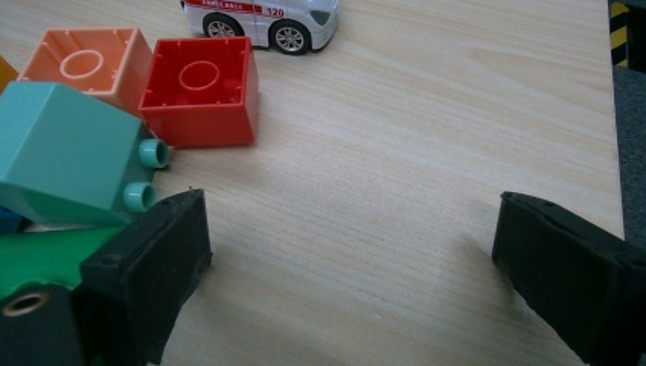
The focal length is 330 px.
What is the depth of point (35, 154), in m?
0.082
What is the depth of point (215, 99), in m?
0.106
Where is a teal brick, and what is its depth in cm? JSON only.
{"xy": [64, 153], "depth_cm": 8.7}
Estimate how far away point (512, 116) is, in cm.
12.7
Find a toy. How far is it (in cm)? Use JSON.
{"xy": [262, 19], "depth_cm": 13.0}
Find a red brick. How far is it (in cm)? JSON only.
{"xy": [200, 90], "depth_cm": 10.2}
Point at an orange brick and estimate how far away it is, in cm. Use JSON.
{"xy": [84, 64], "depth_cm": 10.9}
